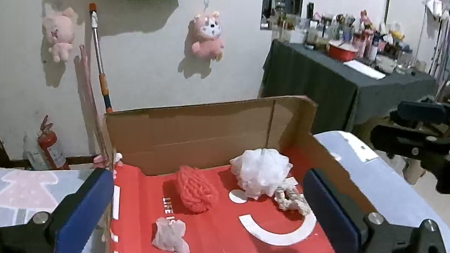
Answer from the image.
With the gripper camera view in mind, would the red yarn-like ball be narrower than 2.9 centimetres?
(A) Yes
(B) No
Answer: (B)
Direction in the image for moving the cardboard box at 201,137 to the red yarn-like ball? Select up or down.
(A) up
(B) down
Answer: (B)
